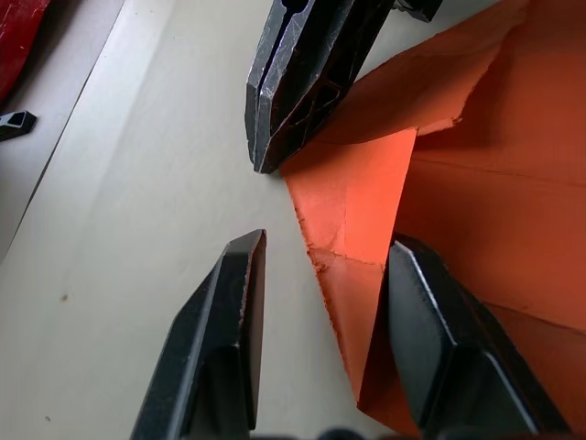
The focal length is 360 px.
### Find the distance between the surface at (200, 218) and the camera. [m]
0.138 m

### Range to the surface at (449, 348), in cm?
5.9 cm

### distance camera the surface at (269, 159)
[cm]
12.7 cm

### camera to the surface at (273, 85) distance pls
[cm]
11.0 cm

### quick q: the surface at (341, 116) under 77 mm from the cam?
No

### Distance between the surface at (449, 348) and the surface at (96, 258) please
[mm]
144 mm

